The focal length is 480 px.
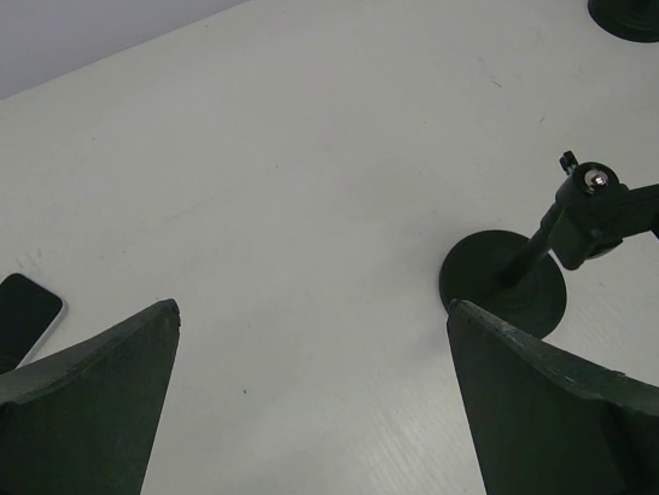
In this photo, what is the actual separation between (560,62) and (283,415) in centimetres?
51.3

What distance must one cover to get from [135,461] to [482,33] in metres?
0.623

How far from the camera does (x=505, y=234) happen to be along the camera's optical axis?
1.485ft

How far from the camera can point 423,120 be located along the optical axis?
53.0 centimetres

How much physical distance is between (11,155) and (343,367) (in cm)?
42.4

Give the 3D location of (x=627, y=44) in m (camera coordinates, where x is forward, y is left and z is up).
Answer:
(0.587, -0.364, 0.248)

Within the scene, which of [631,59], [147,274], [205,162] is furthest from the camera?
[631,59]

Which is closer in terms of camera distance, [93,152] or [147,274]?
[147,274]

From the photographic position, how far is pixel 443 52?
22.74 inches

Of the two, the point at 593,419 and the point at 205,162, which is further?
the point at 205,162

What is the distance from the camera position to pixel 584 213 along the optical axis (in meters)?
0.255

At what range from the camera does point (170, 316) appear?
0.461 feet

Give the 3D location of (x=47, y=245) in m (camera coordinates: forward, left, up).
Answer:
(0.455, 0.277, 0.002)

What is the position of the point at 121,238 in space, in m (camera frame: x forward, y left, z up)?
(0.459, 0.204, 0.009)

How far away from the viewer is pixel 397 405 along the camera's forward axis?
0.390 metres

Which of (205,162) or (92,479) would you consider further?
(205,162)

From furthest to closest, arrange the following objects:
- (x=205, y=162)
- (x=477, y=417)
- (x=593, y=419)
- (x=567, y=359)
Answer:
(x=205, y=162)
(x=477, y=417)
(x=567, y=359)
(x=593, y=419)

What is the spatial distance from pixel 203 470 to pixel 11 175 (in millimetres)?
369

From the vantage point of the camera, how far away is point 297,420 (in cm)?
38.3

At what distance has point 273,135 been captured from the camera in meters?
0.517

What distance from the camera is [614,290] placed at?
1.440ft

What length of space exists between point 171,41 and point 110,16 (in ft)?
0.240

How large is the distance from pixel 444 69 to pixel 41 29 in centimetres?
45.5
